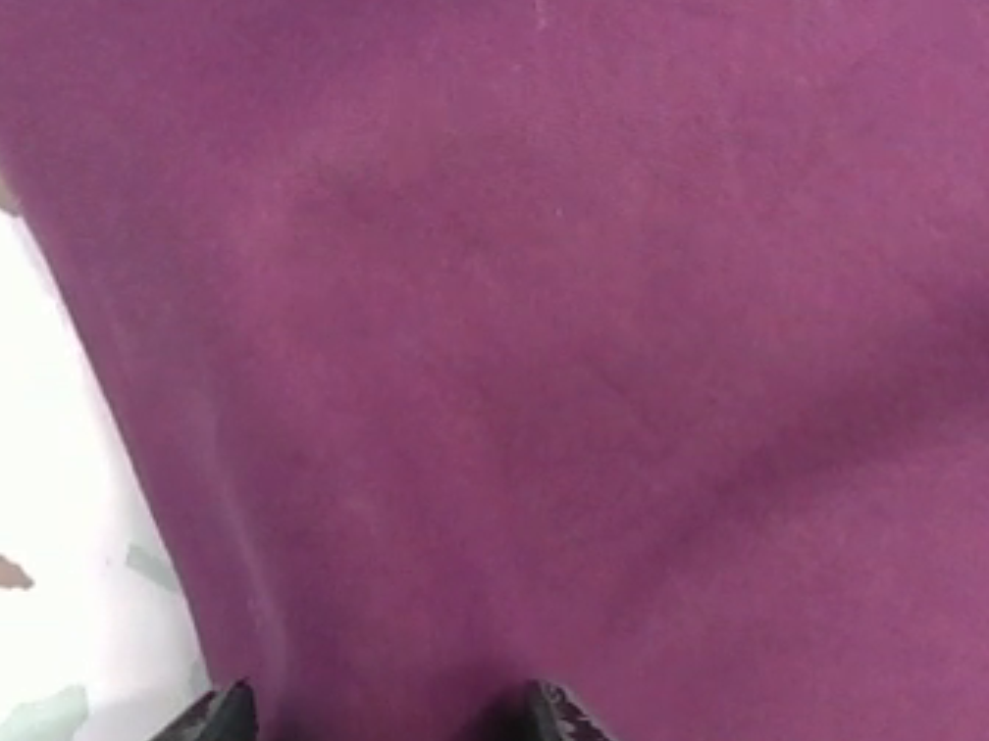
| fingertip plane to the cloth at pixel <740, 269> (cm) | 6.5 |
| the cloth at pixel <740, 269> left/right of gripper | right |
